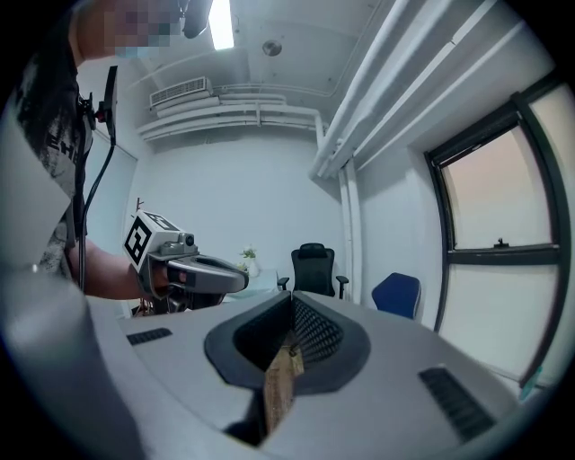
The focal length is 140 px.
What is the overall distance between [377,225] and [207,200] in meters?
2.15

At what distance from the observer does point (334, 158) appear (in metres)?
1.41

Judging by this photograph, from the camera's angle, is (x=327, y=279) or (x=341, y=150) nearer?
(x=341, y=150)

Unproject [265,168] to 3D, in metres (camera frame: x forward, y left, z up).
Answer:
(1.825, 0.343, 0.839)

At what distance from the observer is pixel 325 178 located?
1.87 m

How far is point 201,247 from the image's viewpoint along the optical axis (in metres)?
1.65

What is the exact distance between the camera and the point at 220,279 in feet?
0.50

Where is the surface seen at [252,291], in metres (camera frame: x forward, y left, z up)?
(1.050, 0.306, -0.536)

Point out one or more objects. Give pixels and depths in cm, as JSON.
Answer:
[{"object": "blue chair", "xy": [395, 294], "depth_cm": 75.2}]

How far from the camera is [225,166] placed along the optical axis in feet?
5.82

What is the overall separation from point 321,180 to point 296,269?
1.29 metres

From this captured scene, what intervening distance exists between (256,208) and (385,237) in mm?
1541

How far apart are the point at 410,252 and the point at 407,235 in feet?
0.46

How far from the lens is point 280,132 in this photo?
6.234 ft

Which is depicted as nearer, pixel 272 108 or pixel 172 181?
pixel 272 108

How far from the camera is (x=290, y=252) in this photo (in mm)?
1748

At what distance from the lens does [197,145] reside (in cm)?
175.1

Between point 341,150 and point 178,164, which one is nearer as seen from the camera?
point 341,150
